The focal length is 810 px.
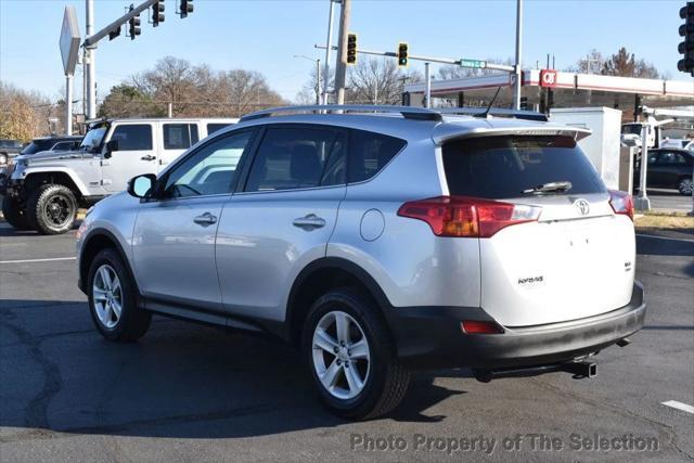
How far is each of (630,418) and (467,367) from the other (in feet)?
4.35

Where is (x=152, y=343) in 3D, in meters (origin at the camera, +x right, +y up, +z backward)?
(-1.64, -0.94, -6.85)

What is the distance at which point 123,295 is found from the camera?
665 cm

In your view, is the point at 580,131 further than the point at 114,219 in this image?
No

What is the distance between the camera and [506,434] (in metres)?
4.73

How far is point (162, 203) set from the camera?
248 inches

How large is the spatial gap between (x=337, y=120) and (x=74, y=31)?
77.0 feet

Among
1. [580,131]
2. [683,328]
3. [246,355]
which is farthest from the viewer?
[683,328]

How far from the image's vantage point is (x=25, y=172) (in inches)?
602

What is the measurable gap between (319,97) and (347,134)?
49363 millimetres

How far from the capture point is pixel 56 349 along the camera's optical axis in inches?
257

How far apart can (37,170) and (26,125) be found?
5629cm

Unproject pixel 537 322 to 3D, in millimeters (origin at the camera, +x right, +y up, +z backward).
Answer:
(1044, -499, -4445)

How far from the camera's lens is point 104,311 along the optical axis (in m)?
6.95

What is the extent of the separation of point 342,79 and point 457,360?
18926mm

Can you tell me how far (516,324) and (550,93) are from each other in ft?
143

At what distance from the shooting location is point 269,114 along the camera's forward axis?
5.87 meters

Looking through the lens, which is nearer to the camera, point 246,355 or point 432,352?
point 432,352

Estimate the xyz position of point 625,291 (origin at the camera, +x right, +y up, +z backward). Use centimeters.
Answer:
(171, -37, -497)

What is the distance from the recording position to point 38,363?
609 centimetres

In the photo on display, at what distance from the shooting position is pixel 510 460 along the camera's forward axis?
434cm

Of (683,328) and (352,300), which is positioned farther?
(683,328)

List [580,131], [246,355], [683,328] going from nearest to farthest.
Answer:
[580,131] < [246,355] < [683,328]
